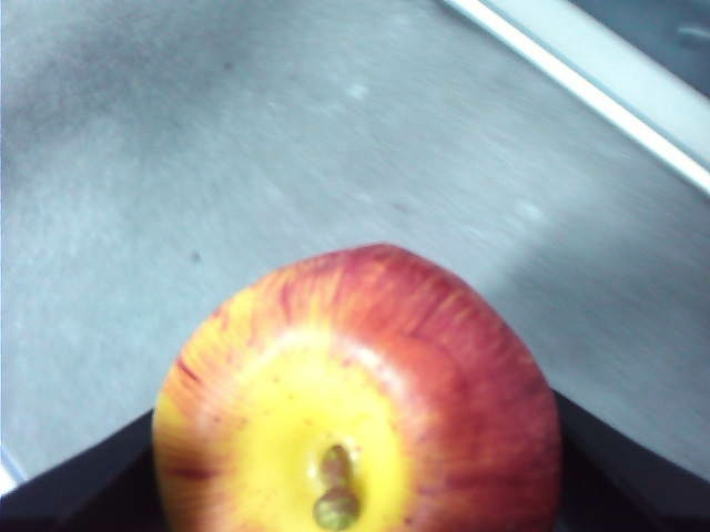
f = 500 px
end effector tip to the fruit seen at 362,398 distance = 5.0 centimetres.
